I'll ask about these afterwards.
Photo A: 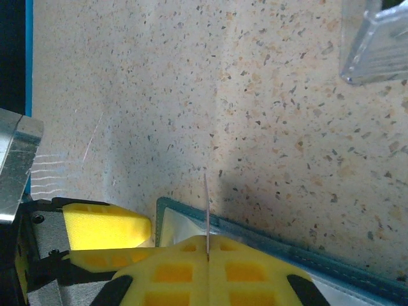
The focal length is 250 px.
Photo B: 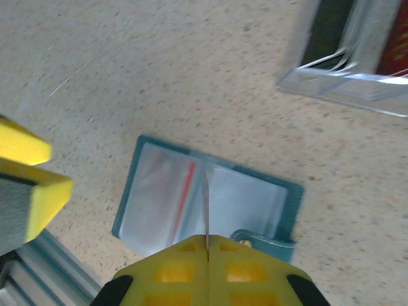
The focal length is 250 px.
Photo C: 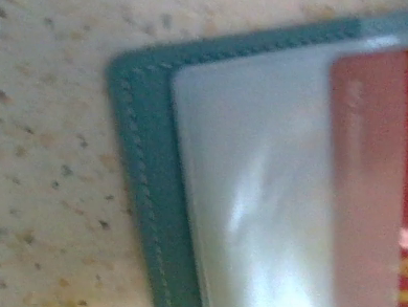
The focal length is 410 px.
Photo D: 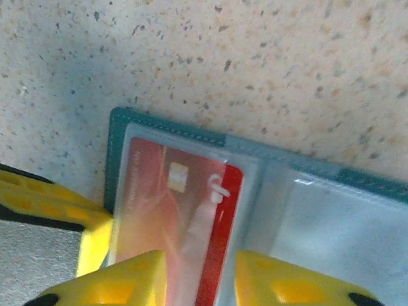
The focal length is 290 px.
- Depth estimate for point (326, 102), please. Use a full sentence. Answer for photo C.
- The estimated depth of point (326, 102) from the camera is 10.3 cm.
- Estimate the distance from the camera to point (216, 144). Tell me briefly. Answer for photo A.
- The camera is separated from point (216, 144) by 14.0 cm.
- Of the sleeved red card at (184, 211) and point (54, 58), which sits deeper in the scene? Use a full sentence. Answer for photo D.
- Comparing the sleeved red card at (184, 211) with point (54, 58), the object at greater depth is point (54, 58).
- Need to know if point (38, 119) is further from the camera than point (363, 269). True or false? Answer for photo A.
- true
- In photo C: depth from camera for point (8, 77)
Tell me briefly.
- In camera coordinates, point (8, 77) has a depth of 7.8 cm.
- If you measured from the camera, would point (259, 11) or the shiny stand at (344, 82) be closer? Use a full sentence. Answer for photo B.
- Looking at point (259, 11) and the shiny stand at (344, 82), what sits nearer the lens is the shiny stand at (344, 82).
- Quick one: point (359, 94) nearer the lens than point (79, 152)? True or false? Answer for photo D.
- true
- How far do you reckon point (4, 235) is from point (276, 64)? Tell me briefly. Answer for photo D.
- From point (4, 235) to point (276, 64) it is 10.7 cm.
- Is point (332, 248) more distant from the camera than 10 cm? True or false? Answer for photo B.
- true
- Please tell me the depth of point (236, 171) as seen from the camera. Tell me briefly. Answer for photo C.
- The range from the camera to point (236, 171) is 9.9 cm.
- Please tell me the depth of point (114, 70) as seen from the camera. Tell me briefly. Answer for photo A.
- In camera coordinates, point (114, 70) has a depth of 22.1 cm.
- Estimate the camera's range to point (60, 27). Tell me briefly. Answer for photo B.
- The picture puts point (60, 27) at a depth of 30.3 cm.
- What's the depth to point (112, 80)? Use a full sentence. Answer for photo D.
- Relative to the camera, point (112, 80) sits at a depth of 13.6 cm.
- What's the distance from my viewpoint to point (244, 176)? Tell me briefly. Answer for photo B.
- In camera coordinates, point (244, 176) has a depth of 20.5 cm.
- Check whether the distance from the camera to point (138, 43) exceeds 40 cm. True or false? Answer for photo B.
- false
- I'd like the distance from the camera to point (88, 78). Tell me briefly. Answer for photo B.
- Point (88, 78) appears at a camera distance of 28.0 cm.
